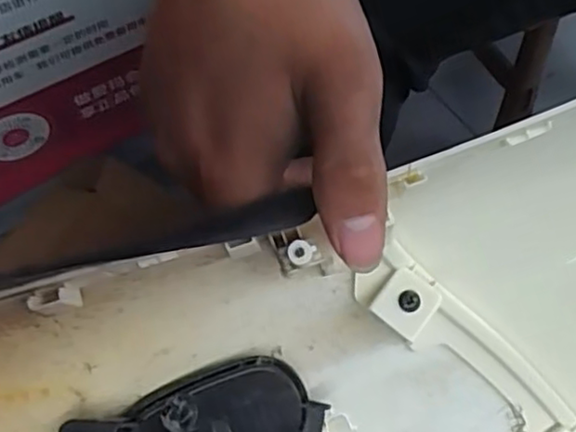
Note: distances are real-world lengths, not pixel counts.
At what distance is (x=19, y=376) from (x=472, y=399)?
0.198 metres

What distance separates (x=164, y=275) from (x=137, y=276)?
0.042 ft

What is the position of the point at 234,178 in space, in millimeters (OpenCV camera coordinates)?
(-18, -13, 229)

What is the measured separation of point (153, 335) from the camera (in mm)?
264

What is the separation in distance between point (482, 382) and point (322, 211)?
148mm

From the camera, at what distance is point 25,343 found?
24.5 cm

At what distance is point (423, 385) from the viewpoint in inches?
12.05

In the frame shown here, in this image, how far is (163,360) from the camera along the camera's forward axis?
0.888 feet

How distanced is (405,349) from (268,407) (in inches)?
2.71

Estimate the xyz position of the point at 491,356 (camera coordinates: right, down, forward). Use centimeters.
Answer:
(9.4, 6.4, 30.5)

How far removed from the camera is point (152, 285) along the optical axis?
0.819 ft

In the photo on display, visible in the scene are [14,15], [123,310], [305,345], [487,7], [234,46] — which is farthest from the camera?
[14,15]

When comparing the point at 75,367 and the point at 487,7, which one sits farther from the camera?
the point at 487,7

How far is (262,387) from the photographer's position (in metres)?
0.270

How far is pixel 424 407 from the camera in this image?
30.9 centimetres

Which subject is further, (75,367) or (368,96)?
(75,367)

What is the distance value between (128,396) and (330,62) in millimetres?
156

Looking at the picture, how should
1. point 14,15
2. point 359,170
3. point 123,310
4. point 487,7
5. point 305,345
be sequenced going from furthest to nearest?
point 14,15
point 487,7
point 305,345
point 123,310
point 359,170

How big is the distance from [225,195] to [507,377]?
0.170 m

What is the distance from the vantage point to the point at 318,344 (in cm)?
28.9

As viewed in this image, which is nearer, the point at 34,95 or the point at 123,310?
the point at 123,310

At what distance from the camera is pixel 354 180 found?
0.676 feet

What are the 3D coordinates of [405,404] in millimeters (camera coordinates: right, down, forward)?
(54, 86, 307)
